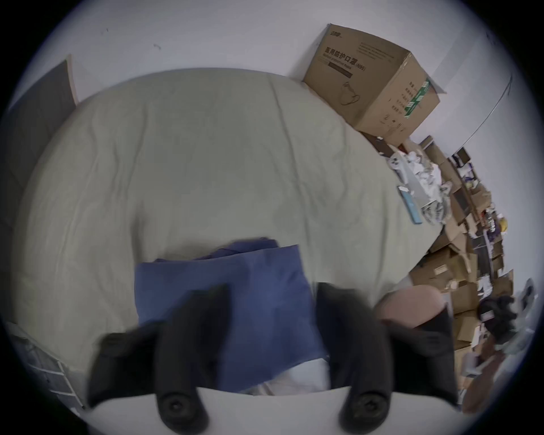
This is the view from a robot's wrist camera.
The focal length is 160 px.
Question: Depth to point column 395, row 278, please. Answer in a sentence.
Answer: From the lens, point column 395, row 278 is about 28.4 centimeters away.

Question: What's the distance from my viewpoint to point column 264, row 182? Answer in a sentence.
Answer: The estimated depth of point column 264, row 182 from the camera is 29.4 centimeters.

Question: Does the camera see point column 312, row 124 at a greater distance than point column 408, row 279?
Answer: yes

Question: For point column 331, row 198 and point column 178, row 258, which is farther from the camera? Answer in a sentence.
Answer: Depth comparison of point column 331, row 198 and point column 178, row 258: the farther is point column 331, row 198.

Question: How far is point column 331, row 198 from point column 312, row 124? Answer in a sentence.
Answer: The distance from point column 331, row 198 to point column 312, row 124 is 31.7 centimeters.

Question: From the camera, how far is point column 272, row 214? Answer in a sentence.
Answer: As far as I can tell, point column 272, row 214 is 26.7 centimeters from the camera.

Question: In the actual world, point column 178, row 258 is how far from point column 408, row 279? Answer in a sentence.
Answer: The direct distance between point column 178, row 258 and point column 408, row 279 works out to 50.2 centimeters.

